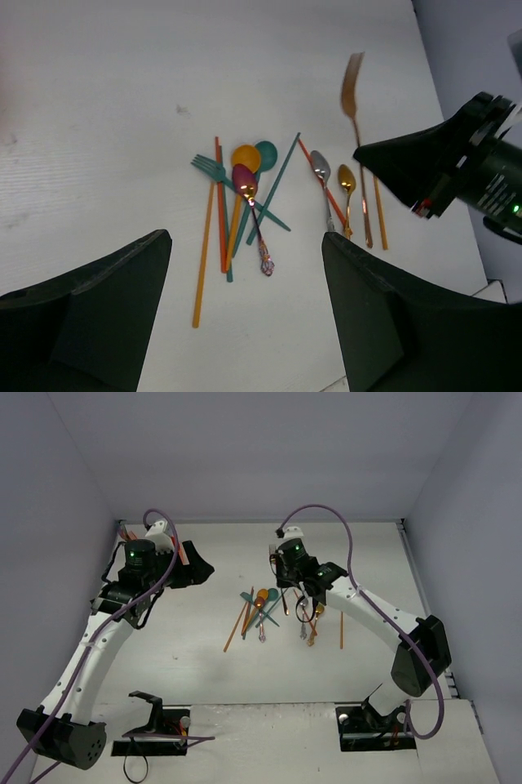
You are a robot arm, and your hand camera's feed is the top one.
[request] How far would my fingertips travel in a straight line to get to the pink spoon near 244,179?
[1] 295mm
[2] 199mm
[reply] [1] 295mm
[request] left or right to line up w/ the gold spoon near 347,178?
[1] left
[2] right
[reply] [2] right
[request] Relative to the TCP, is the silver spoon near 319,166 off to the right?
[1] Yes
[2] No
[reply] [1] Yes
[request] how much do we shift the wrist sideways to center the fingers on the teal fork near 210,167
[1] 59mm to the left
[2] 59mm to the right
[reply] [1] 59mm to the left
